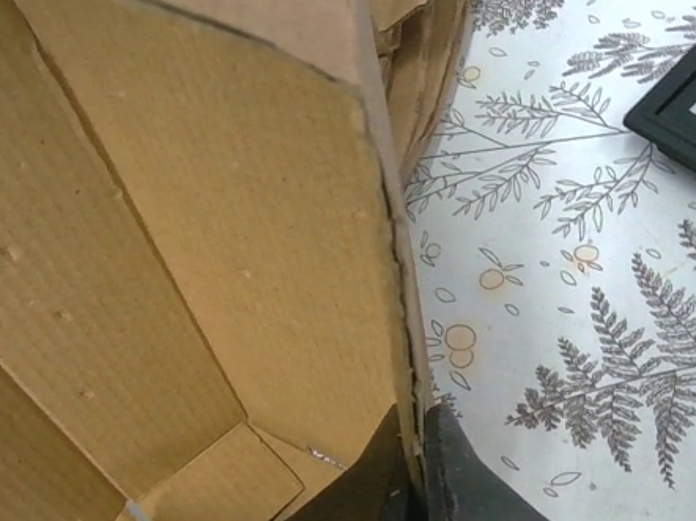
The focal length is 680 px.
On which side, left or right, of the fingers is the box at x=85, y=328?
Left
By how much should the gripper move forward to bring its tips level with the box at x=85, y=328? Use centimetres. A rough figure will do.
3 centimeters
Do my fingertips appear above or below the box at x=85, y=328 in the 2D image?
Below
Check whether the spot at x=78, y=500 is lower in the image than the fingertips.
Yes
